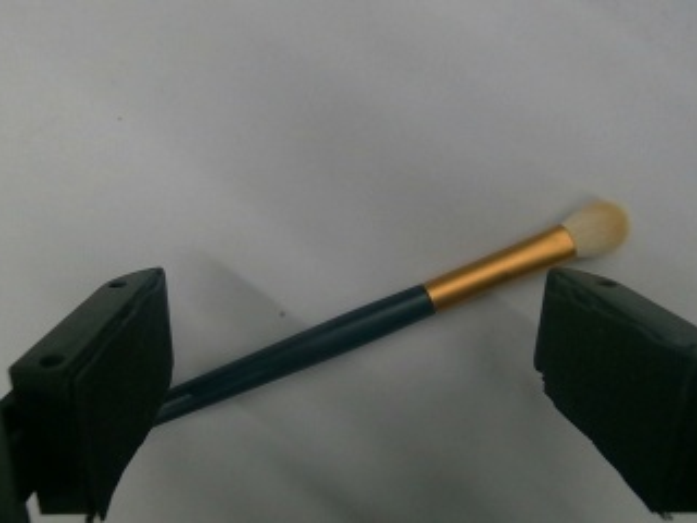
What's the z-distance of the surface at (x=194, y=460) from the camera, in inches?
About 4.3 in from the camera.
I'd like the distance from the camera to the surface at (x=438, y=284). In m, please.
Somewhere near 0.109 m.
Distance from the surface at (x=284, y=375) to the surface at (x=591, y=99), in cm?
The distance is about 9.9 cm.
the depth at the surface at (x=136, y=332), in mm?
The camera is 73 mm from the surface at (x=136, y=332).
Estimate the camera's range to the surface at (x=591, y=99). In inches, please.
The camera is 4.6 in from the surface at (x=591, y=99).
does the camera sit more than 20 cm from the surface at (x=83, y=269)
no
